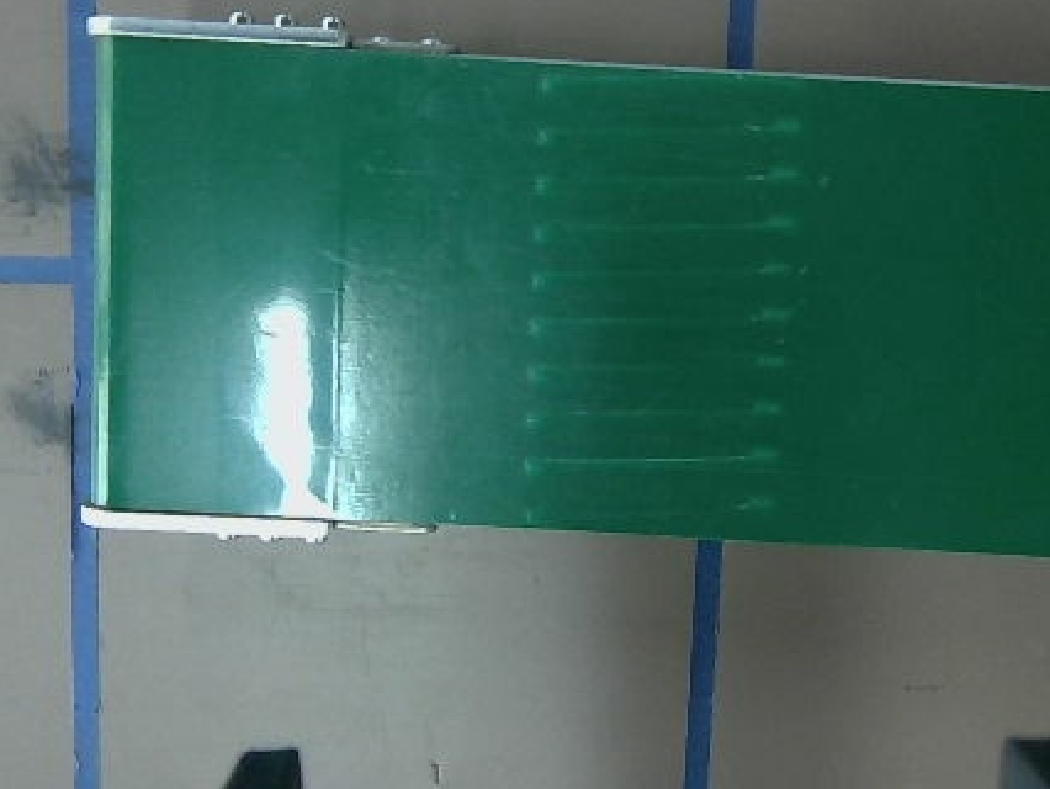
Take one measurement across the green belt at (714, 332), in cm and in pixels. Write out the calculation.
True size ≈ 14.6 cm
Edges: (704, 535), (727, 72)
Size in the image = √((727 - 704)² + (535 - 72)²) = 464 px
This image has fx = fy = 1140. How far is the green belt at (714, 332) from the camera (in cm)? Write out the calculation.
Distance = focal length × true size / size in the image = 1140 × 14.6 / 464 = 35.9 cm
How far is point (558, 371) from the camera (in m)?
0.36
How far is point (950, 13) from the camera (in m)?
0.42
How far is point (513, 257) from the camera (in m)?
0.36
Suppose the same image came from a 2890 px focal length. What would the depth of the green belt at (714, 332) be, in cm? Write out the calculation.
Distance = focal length × true size / size in the image = 2890 × 14.6 / 464 = 90.9 cm
